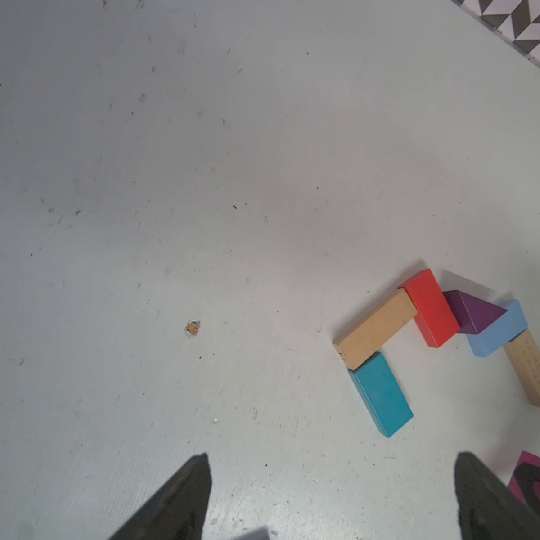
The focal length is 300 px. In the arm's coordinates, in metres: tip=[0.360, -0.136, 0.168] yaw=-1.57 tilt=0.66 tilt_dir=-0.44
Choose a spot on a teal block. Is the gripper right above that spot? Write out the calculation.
Teal block: pixel (373, 377)
Spot straight below the gripper: (248, 374)
Offset right in the picture ≈ 0.099 m
Offset up in the picture ≈ -0.004 m
Picture right, in the arm's axes = (cos(yaw), sin(yaw)) = (cos(-1.57), sin(-1.57)) = (0.001, -1.000)
Picture up, in the arm's axes = (-sin(yaw), cos(yaw)) = (1.000, 0.001)
Move = offset right × picture right + offset up × picture up = 0.099 × (0.001, -1.000) + (-0.004) × (1.000, 0.001) = (-0.004, -0.099) m
Goal = tip + move = (0.360, -0.136) + (-0.004, -0.099) = (0.356, -0.235) m
Length of the move = √((-0.004)² + (-0.099)²) = 0.099 m
Lined up (within 0.02 m)? 0.099 ≥ 0.02, so no
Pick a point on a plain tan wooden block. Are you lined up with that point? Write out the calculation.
Plain tan wooden block: pixel (382, 323)
Spot straight below the gripper: (248, 374)
Offset right in the picture ≈ 0.108 m
Offset up in the picture ≈ 0.037 m
Picture right, in the arm's axes = (cos(yaw), sin(yaw)) = (cos(-1.57), sin(-1.57)) = (0.001, -1.000)
Picture up, in the arm's axes = (-sin(yaw), cos(yaw)) = (1.000, 0.001)
Move = offset right × picture right + offset up × picture up = 0.108 × (0.001, -1.000) + 0.037 × (1.000, 0.001) = (0.037, -0.108) m
Goal = tip + move = (0.360, -0.136) + (0.037, -0.108) = (0.397, -0.244) m
Length of the move = √(0.037² + (-0.108)²) = 0.114 m
Lined up (within 0.02 m)? 0.114 ≥ 0.02, so no
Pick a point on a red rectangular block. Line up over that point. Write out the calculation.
Red rectangular block: pixel (436, 321)
Spot straight below the gripper: (248, 374)
Offset right in the picture ≈ 0.160 m
Offset up in the picture ≈ 0.039 m
Picture right, in the arm's axes = (cos(yaw), sin(yaw)) = (cos(-1.57), sin(-1.57)) = (0.001, -1.000)
Picture up, in the arm's axes = (-sin(yaw), cos(yaw)) = (1.000, 0.001)
Move = offset right × picture right + offset up × picture up = 0.160 × (0.001, -1.000) + 0.039 × (1.000, 0.001) = (0.039, -0.160) m
Goal = tip + move = (0.360, -0.136) + (0.039, -0.160) = (0.399, -0.296) m
Length of the move = √(0.039² + (-0.160)²) = 0.165 m
Lined up already (within 0.02 m)? 0.165 ≥ 0.02, so no
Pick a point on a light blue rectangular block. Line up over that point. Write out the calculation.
Light blue rectangular block: pixel (511, 323)
Spot straight below the gripper: (248, 374)
Offset right in the picture ≈ 0.248 m
Offset up in the picture ≈ 0.037 m
Picture right, in the arm's axes = (cos(yaw), sin(yaw)) = (cos(-1.57), sin(-1.57)) = (0.001, -1.000)
Picture up, in the arm's axes = (-sin(yaw), cos(yaw)) = (1.000, 0.001)
Move = offset right × picture right + offset up × picture up = 0.248 × (0.001, -1.000) + 0.037 × (1.000, 0.001) = (0.037, -0.248) m
Goal = tip + move = (0.360, -0.136) + (0.037, -0.248) = (0.397, -0.384) m
Length of the move = √(0.037² + (-0.248)²) = 0.251 m
Lined up already (within 0.02 m)? 0.251 ≥ 0.02, so no
